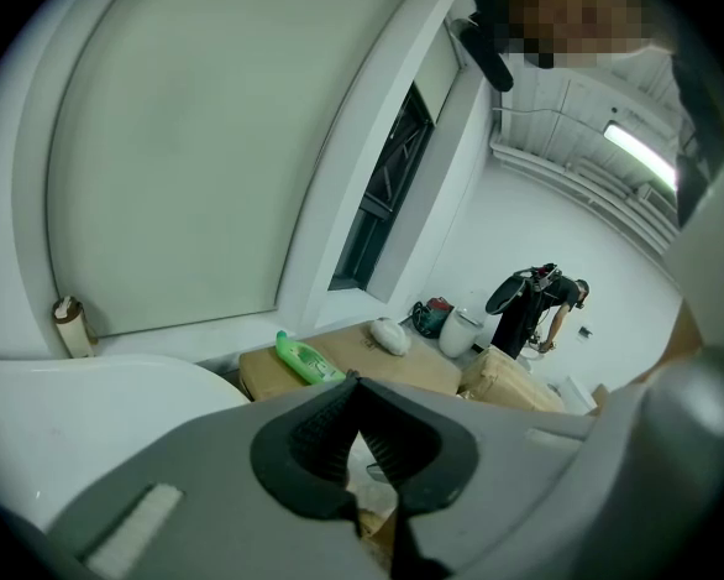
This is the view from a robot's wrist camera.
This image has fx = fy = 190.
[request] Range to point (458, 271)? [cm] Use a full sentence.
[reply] In camera coordinates, point (458, 271) has a depth of 239.8cm.
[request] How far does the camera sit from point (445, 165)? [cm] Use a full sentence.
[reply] Looking through the camera, point (445, 165) is about 109.3cm away.
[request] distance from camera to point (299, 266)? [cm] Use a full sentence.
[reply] Along the camera's viewing axis, point (299, 266) is 71.0cm out.
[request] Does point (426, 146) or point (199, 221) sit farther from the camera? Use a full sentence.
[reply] Looking at point (426, 146) and point (199, 221), the one further back is point (426, 146).
